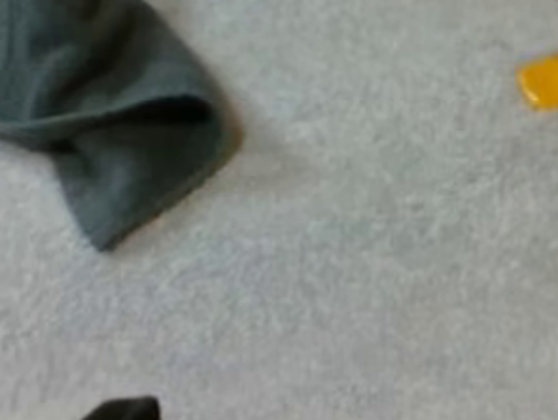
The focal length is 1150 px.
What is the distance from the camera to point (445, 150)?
1.587 ft

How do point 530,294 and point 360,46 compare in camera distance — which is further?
point 360,46

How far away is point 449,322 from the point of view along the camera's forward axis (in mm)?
417

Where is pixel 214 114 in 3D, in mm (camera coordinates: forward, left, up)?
(495, 27, 41)

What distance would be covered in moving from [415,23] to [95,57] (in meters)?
0.153

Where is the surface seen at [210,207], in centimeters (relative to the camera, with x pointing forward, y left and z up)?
(48.9, 2.8, 0.1)

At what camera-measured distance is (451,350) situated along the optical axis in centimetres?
40.7

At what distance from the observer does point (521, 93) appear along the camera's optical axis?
1.633 feet

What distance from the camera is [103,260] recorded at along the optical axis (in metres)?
0.479

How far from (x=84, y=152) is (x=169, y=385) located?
0.117 meters

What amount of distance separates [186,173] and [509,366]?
6.38 inches

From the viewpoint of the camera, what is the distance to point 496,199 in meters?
0.457

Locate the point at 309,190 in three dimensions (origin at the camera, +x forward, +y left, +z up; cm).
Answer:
(48.4, -1.3, 0.8)

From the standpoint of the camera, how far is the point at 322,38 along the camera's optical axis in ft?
1.831

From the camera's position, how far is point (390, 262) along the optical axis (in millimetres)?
445

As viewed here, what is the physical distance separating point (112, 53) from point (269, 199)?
97mm

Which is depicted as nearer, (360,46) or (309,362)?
(309,362)

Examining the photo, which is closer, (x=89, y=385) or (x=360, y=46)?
(x=89, y=385)

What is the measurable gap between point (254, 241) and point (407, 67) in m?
0.121

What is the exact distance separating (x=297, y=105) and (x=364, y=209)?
79 millimetres

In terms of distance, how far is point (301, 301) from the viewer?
44.0 cm
